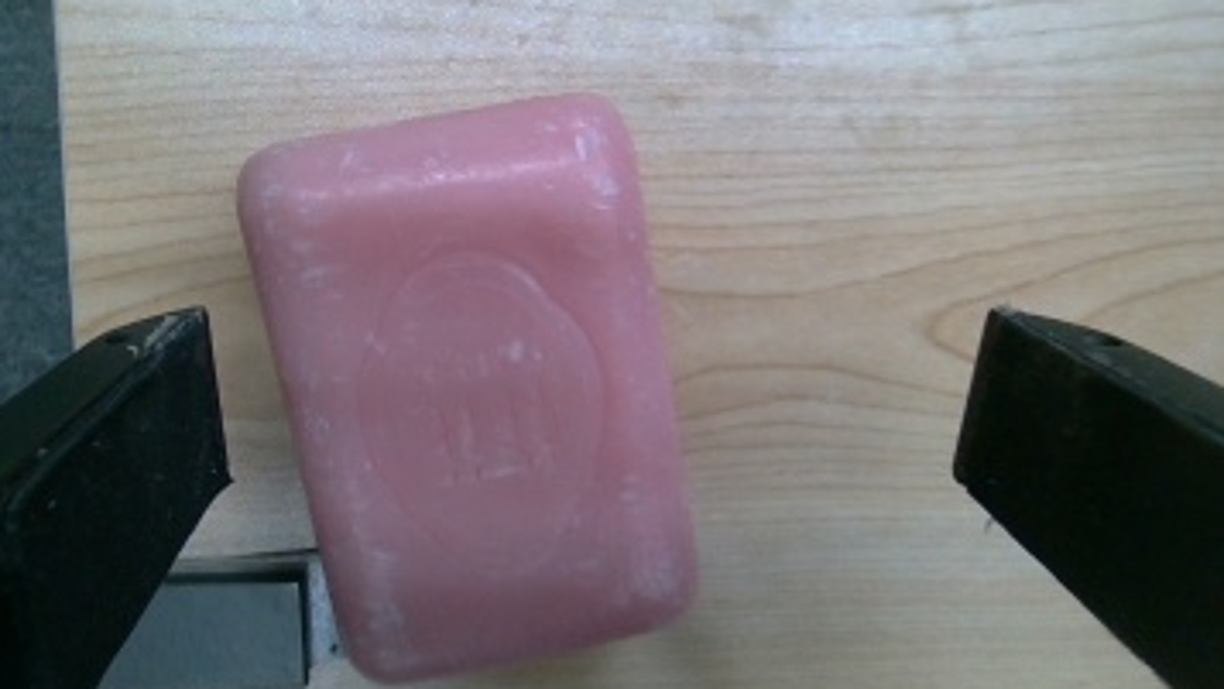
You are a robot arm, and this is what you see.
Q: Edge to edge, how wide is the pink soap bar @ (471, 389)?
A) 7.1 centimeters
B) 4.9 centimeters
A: B)
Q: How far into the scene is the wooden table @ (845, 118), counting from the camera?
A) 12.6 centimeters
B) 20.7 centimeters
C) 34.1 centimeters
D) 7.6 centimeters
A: A)
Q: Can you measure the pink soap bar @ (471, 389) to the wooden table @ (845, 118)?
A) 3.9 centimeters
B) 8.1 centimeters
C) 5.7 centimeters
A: B)
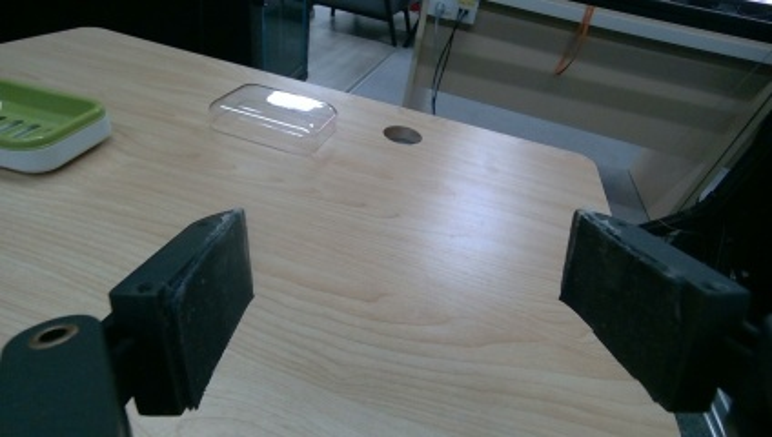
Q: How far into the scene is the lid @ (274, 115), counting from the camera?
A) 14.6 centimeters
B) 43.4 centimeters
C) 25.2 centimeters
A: B)
